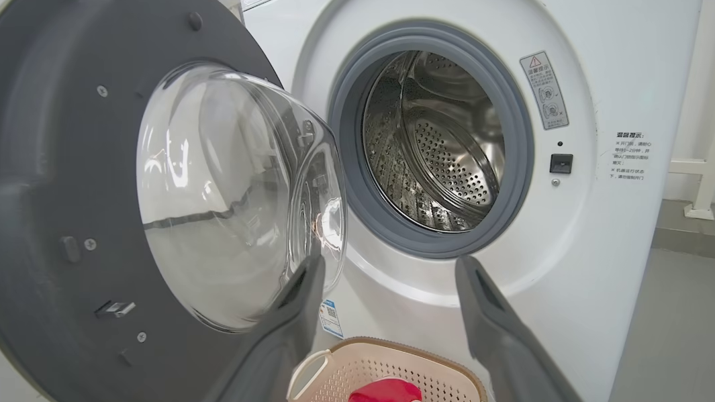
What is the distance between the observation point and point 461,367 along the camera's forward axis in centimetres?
48.7

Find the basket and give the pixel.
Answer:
(326, 400)

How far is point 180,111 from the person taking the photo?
10.58 inches

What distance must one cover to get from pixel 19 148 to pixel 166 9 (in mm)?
163

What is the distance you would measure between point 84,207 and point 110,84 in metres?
0.086

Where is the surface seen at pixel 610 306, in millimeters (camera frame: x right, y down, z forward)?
(287, 120, 346)

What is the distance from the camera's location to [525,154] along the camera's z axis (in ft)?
1.195

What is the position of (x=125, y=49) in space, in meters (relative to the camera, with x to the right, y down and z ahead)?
(-0.165, -0.108, 0.240)

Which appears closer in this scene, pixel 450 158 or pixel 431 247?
pixel 431 247

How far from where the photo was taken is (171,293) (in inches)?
9.92

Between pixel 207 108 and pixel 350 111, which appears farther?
pixel 350 111

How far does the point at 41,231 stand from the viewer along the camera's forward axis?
0.590 ft

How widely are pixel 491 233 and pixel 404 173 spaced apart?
342mm

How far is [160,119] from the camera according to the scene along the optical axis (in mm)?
257

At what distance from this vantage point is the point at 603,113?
0.962 ft

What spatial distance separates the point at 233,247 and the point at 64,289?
12.4 centimetres

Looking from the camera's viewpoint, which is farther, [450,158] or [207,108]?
[450,158]

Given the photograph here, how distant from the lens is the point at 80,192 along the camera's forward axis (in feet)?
0.661
